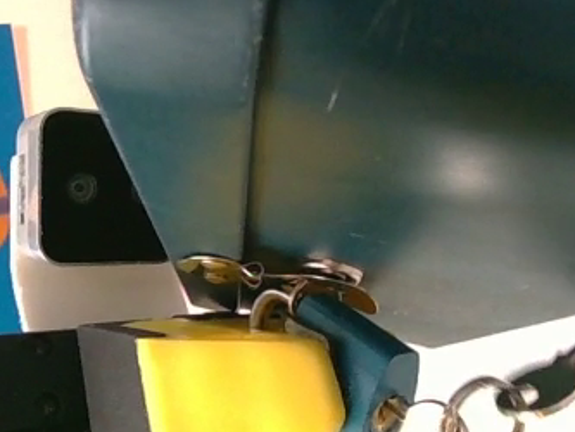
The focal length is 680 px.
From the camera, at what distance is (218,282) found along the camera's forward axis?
13.6 cm

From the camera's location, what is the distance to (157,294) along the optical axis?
0.636 ft

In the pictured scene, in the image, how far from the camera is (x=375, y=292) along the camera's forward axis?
0.129 metres

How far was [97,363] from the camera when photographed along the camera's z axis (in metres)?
0.145

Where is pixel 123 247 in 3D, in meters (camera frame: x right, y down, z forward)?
(-0.045, 0.009, 0.186)

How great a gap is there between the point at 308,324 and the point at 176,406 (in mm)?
27

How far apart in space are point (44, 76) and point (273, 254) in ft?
2.385

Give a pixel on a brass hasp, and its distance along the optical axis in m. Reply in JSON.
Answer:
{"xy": [330, 289], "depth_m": 0.125}

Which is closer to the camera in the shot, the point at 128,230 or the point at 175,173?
the point at 175,173

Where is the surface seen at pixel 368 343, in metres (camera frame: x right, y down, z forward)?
(0.014, 0.021, 0.114)

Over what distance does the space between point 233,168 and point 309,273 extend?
0.048 metres

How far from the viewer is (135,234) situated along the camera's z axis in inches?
7.38

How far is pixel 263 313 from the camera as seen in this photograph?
130 millimetres

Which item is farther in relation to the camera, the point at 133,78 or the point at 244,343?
the point at 244,343

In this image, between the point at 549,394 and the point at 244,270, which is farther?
the point at 549,394

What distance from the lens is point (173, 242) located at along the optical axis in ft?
0.397

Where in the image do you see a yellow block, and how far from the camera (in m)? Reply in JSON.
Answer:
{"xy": [235, 427], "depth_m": 0.114}

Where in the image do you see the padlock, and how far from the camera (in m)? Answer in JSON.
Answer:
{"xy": [354, 370], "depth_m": 0.114}

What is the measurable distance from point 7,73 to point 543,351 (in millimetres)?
689

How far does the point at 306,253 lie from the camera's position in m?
0.113
